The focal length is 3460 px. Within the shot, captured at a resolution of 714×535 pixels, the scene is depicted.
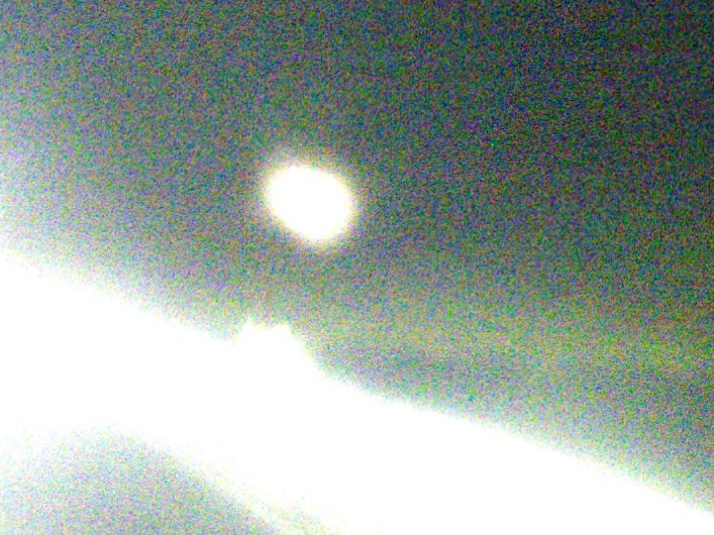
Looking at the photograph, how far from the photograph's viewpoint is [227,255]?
4001cm

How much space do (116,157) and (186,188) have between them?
0.88 metres

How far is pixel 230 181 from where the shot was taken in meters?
40.0

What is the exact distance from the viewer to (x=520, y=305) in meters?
41.2

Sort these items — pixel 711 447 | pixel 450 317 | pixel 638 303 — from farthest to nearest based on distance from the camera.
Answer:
1. pixel 450 317
2. pixel 638 303
3. pixel 711 447

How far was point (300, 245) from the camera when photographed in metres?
40.0

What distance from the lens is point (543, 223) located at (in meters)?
39.9

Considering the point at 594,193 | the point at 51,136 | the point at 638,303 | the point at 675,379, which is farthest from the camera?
the point at 594,193

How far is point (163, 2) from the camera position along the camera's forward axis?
131 feet

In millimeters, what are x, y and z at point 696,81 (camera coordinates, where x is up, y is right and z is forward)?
(2468, 4526, 46743)

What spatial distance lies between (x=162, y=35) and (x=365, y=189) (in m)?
2.93

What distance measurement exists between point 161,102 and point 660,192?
7008mm

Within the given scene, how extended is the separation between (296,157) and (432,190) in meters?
1.61

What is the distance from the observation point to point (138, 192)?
3994 centimetres

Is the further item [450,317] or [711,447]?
[450,317]

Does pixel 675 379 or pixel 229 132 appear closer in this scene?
pixel 675 379

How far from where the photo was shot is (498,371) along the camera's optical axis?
40.0 m

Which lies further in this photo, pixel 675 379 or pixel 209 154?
pixel 209 154

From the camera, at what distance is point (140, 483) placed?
39826 millimetres

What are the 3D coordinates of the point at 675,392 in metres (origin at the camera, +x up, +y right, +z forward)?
(-1.02, 2.62, 28.77)

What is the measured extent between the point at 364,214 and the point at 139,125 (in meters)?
2.78

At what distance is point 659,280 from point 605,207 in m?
9.36

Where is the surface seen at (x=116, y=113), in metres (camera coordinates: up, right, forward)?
(1.76, -2.76, 39.75)
